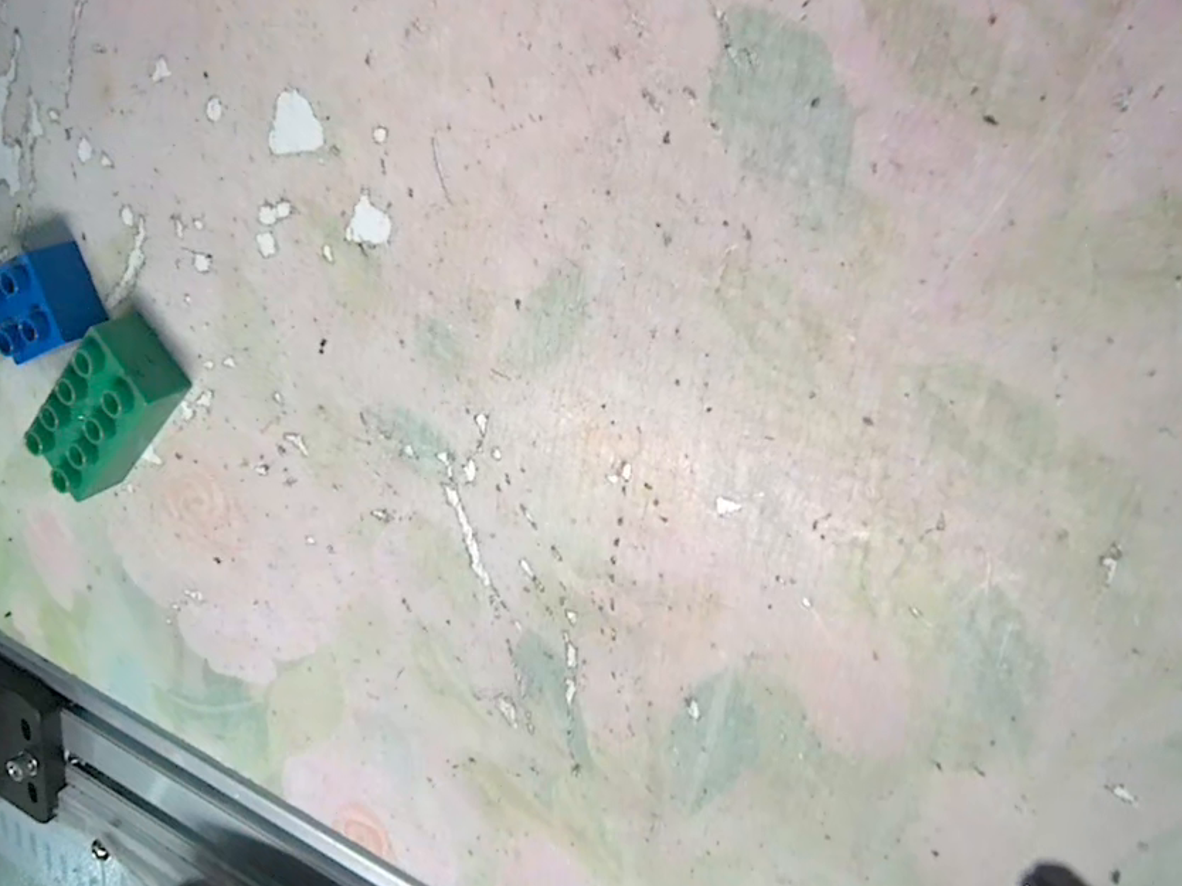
[request] Find the depth of the blue square brick at pixel (43, 305). Use inches.
[reply] 13.0
[request] What is the longest measurement of the green brick at pixel (119, 393)? Use inches.
[reply] 2.6
[request] Depth reading at the green brick at pixel (119, 393)? Use inches.
[reply] 12.5
[request] Estimate the distance that separates the green brick at pixel (119, 393) and the blue square brick at pixel (43, 305). Use inches.
[reply] 1.7
